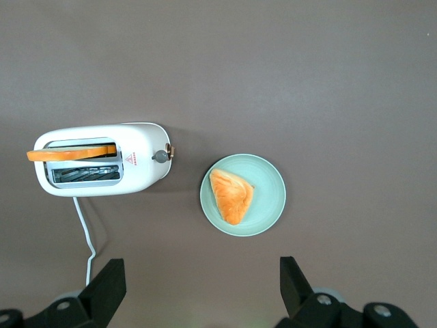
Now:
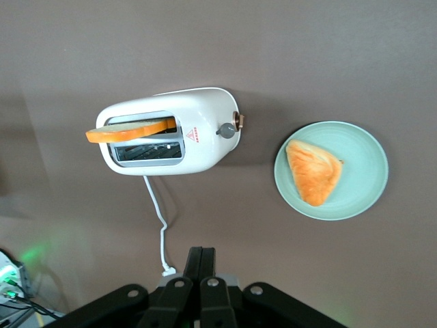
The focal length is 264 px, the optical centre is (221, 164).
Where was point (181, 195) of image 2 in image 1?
[112, 221]
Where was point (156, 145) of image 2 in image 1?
[94, 169]
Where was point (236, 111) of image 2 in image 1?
[168, 143]
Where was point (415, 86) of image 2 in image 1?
[299, 131]
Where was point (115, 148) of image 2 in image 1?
[52, 170]
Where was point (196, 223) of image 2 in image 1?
[126, 249]
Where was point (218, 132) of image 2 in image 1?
[153, 158]
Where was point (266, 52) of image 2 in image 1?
[194, 98]
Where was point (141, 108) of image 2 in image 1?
[83, 134]
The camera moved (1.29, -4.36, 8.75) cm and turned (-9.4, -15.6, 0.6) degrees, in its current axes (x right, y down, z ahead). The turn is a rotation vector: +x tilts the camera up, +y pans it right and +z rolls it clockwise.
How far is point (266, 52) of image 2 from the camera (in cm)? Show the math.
Match in image 1: (194, 98)
Lens distortion: small
Corrected for the turn = (194, 98) rotated by (9.4, 15.6, -0.6) degrees = (266, 48)
Parallax in y = 48 − 52 = -4 px, too small to triangulate
Depth by eye ≈ 48.5 cm
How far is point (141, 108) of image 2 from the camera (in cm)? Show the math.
Match in image 1: (83, 134)
Lens distortion: small
Corrected for the turn = (83, 134) rotated by (9.4, 15.6, -0.6) degrees = (162, 95)
Parallax in x = 162 − 141 = 21 px
Pixels from centre = 162 − 221 = -59 px
Depth = (focal length × move right − pixels from centre × move ahead) / parallax = (264 × 1.29 − (-59) × 8.75) / 21 = (340.56 − (-516.25)) / 21 = 856.81 / 21 = 40.8 cm
